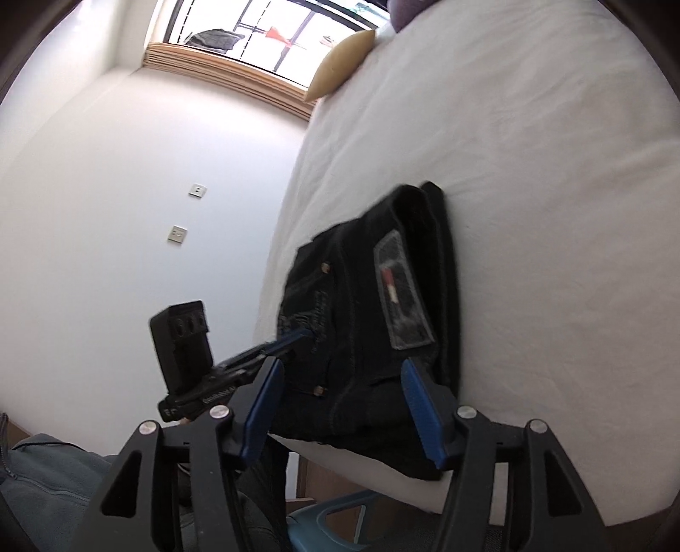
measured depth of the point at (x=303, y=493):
44.5 inches
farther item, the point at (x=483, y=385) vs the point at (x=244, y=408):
the point at (x=483, y=385)
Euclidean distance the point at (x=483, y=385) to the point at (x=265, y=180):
68.9 inches
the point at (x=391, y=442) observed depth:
5.7 inches
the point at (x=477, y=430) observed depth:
2.5 inches
